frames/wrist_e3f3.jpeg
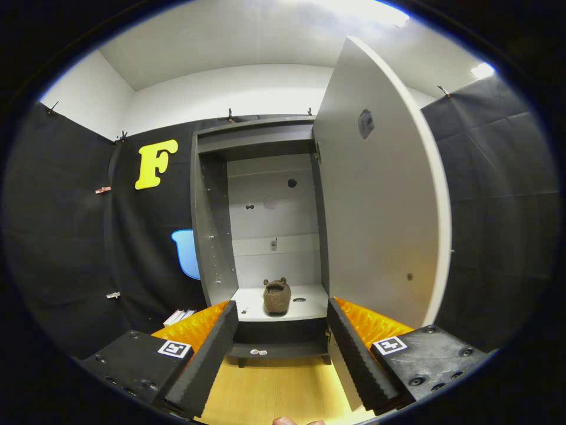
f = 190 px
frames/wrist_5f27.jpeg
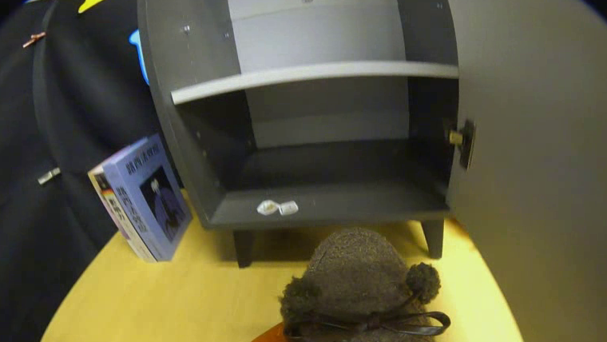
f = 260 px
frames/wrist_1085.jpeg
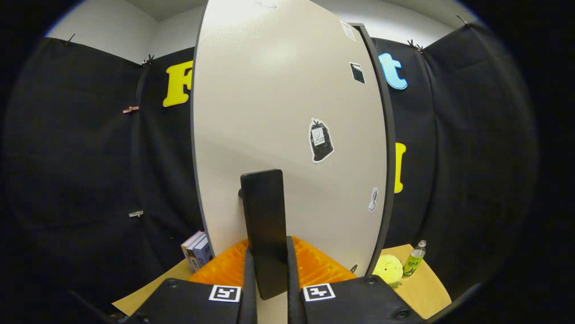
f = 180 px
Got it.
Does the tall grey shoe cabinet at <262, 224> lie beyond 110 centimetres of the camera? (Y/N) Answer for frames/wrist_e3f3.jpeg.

N.

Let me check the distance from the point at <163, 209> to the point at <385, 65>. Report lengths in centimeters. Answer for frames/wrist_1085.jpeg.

Roughly 158.9 centimetres in a straight line.

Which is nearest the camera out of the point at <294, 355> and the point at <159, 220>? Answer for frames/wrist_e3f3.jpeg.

The point at <294, 355>.

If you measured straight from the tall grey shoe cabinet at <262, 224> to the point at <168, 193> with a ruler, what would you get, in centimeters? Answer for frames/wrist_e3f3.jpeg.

Somewhere around 57.2 centimetres.

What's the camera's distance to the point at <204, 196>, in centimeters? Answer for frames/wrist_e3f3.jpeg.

The depth is 56.2 centimetres.

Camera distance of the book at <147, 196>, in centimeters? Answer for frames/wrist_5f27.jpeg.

It's roughly 43.4 centimetres from the lens.

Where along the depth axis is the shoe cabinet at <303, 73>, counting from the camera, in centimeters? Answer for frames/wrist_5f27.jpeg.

Close to 29.1 centimetres.

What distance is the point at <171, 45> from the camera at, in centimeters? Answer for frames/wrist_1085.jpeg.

82.0 centimetres, roughly.

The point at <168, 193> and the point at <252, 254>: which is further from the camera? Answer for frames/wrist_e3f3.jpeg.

The point at <168, 193> is farther.

